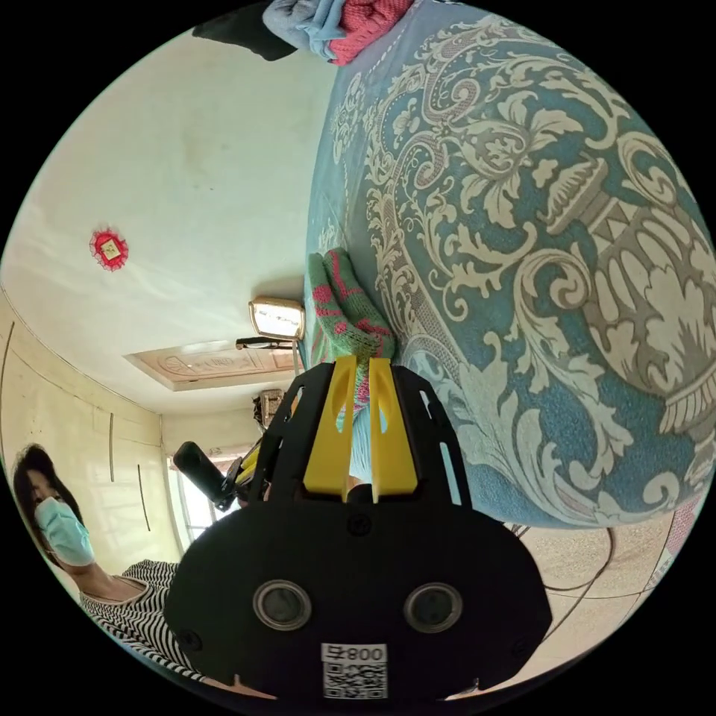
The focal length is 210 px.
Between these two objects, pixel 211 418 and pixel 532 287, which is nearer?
pixel 532 287

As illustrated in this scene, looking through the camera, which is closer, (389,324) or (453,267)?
(453,267)

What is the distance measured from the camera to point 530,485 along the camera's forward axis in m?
0.084

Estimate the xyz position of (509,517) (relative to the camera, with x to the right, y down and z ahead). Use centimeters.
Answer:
(10.5, 10.9, 9.9)

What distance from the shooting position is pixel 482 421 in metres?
0.124

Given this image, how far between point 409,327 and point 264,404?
10.407 feet

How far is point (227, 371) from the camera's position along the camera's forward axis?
7.940 ft

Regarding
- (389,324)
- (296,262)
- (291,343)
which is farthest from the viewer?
(291,343)

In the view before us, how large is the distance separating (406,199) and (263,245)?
1.083 m

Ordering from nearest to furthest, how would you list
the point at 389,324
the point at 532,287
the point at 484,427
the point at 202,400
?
the point at 532,287 < the point at 484,427 < the point at 389,324 < the point at 202,400

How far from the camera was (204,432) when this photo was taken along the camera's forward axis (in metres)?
3.187

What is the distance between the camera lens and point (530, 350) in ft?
0.287

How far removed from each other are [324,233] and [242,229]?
0.571 metres

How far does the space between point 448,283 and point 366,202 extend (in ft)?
0.773

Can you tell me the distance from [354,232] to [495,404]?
1.204 feet

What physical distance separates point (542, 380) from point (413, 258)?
0.159m

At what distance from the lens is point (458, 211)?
0.387 ft

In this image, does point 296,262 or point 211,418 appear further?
point 211,418

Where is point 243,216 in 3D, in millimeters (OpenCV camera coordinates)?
(-563, -699, 762)

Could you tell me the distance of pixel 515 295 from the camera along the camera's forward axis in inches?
3.59

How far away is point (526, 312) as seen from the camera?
86mm

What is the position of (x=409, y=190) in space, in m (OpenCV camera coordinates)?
(0.049, -0.175, 0.167)

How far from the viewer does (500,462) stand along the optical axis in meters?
0.107
